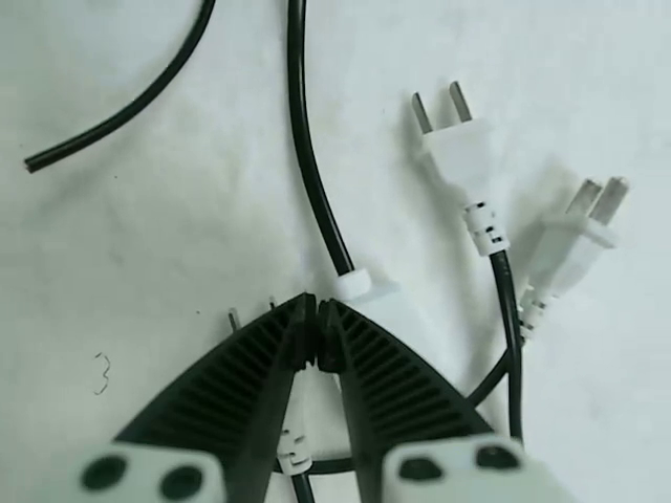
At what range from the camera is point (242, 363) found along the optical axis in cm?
10.5

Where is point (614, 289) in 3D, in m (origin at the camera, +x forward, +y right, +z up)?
(0.163, 0.093, -0.013)

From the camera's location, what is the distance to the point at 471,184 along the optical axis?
0.473 ft

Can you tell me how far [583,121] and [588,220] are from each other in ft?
0.13

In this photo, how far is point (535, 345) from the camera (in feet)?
0.53

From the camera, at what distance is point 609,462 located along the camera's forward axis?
166 millimetres

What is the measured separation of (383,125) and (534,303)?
0.07 metres

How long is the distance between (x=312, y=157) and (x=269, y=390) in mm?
76

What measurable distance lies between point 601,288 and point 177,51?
0.16m

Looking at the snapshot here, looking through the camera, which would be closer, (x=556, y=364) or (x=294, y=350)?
(x=294, y=350)

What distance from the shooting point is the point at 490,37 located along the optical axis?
0.15 meters

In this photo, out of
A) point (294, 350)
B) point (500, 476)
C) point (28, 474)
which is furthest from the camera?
point (28, 474)

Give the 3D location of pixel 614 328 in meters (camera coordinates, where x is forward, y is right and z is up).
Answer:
(0.164, 0.093, -0.027)

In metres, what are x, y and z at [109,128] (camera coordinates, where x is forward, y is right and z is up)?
(0.143, -0.071, 0.037)

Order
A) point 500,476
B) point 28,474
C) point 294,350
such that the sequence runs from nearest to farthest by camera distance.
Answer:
point 500,476 → point 294,350 → point 28,474

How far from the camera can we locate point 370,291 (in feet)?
0.46

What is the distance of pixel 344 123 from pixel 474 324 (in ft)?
0.26

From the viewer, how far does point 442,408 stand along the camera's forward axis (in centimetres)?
9.1

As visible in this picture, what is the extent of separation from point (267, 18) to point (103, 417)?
135 millimetres

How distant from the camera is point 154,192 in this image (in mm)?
147

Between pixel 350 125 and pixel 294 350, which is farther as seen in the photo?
pixel 350 125

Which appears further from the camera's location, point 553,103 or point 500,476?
point 553,103

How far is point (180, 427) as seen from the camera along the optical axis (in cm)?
8.5
